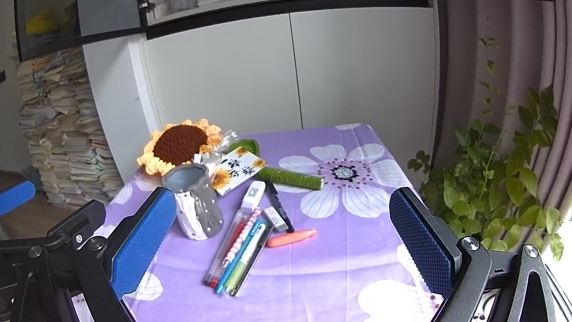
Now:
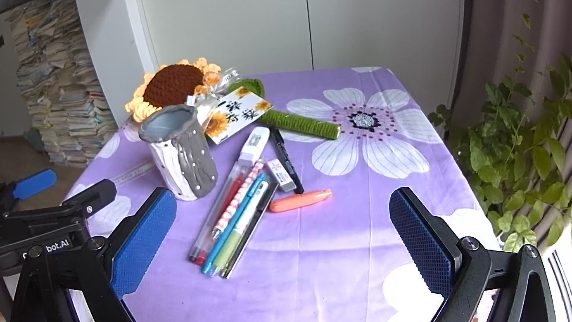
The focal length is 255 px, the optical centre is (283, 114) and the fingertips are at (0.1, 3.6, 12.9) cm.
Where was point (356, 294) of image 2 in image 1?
[337, 304]
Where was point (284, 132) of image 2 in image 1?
[277, 184]
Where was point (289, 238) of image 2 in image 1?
[283, 265]
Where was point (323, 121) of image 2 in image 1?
[309, 175]
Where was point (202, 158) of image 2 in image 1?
[212, 206]
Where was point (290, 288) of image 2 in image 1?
[285, 301]
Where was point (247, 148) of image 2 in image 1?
[247, 198]
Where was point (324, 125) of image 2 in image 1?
[310, 178]
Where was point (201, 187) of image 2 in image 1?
[211, 229]
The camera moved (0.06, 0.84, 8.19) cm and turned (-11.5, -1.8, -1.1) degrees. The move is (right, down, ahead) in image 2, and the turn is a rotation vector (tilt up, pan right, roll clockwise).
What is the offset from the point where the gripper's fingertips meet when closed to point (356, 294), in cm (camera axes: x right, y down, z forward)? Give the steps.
In image 1: (337, 304)
Lens distortion: too large to triangulate
Depth ≈ 17.1 cm
Right of the camera ≈ 6.3 cm
Down from the camera ≈ 15.3 cm
Offset = (right, down, depth) - fingertips = (6.3, 15.3, 17.1) - (0.1, 3.6, 12.9) = (6.2, 11.7, 4.2) cm
Would closing now pinch that exact spot? no
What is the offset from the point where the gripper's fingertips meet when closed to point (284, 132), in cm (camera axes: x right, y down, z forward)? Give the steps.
In image 1: (277, 184)
Lens distortion: small
Corrected for the turn = (277, 184) rotated by (11.5, 1.8, 1.1) degrees = (284, 131)
Parallax in y = 131 - 132 = -1 px, too small to triangulate
Depth ≈ 38.8 cm
Right of the camera = (x - centre x) × depth / focal length = (284 - 283) × 38.8 / 255 = 0.2 cm
Down from the camera = (y - centre y) × depth / focal length = (132 - 114) × 38.8 / 255 = 2.7 cm
Offset = (right, down, depth) - fingertips = (0.2, 2.7, 38.8) - (0.1, 3.6, 12.9) = (0.1, -0.9, 25.9) cm
Would closing now pinch that exact spot? no
